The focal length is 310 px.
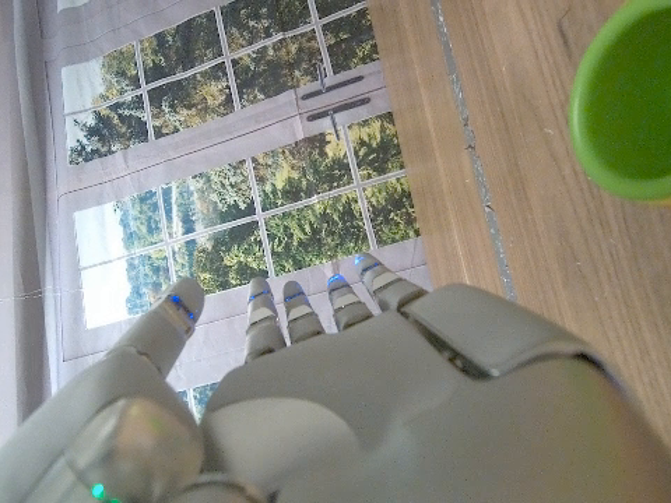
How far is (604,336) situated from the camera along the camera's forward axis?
0.213 m

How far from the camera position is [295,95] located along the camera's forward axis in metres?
0.625

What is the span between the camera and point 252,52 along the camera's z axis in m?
0.643

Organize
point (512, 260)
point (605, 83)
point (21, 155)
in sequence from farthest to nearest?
point (21, 155) → point (512, 260) → point (605, 83)

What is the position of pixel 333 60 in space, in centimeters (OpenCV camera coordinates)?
(-0.8, -34.7, 63.1)

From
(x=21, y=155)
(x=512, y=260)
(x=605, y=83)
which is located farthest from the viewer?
(x=21, y=155)

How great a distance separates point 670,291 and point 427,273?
410mm

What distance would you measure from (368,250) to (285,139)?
0.847ft

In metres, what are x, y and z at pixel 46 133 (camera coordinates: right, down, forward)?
(-0.646, -0.243, 0.636)

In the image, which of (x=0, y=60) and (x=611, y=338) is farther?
(x=0, y=60)

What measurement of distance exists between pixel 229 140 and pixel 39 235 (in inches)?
17.62

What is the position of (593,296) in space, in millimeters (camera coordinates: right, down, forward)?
(160, 27, 217)

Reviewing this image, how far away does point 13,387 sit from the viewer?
53.1cm

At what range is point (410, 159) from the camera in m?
0.551

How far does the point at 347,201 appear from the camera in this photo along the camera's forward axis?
0.596 meters

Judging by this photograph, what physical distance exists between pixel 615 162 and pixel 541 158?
139mm

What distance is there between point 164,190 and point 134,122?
166mm

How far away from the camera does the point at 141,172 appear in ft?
2.022

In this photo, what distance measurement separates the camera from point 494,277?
33.9cm

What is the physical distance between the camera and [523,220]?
27.2cm

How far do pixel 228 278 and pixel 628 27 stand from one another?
569 millimetres

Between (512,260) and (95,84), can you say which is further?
(95,84)

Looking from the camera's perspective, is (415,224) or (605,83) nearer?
(605,83)
